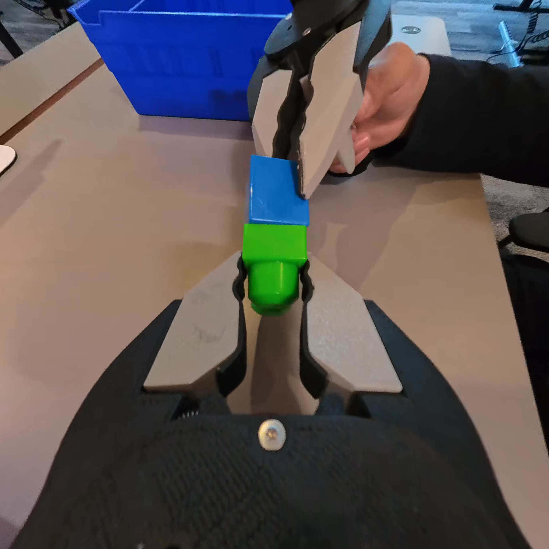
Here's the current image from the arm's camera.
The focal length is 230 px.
<question>Report the depth value at the spot at [536, 132].</question>
<answer>The spot at [536, 132] sits about 21.8 cm away.</answer>
<question>Depth-wise, which is further back, the spot at [67, 125] or the spot at [282, 391]?</question>
<answer>The spot at [67, 125] sits farther back.</answer>
<question>Measure the spot at [67, 125] to the spot at [509, 500], straight line.</question>
<answer>That's roughly 56.8 cm.</answer>
<question>If you measured straight from the spot at [523, 188] to the spot at [536, 132] with a ruler, what would you get?</question>
<answer>I'd say 158.1 cm.</answer>
<question>Where along the depth axis is the spot at [451, 319], counting from the camera?</question>
<answer>17.9 cm or so.</answer>
<question>How far from the camera would you say the spot at [509, 500] is?</question>
<answer>Roughly 13.1 cm from the viewpoint.</answer>
<question>What distance is the spot at [543, 226] from the camera at?</question>
<answer>It's roughly 39.6 cm from the lens.</answer>
<question>the depth at the spot at [523, 188]?</question>
<answer>127.4 cm.</answer>
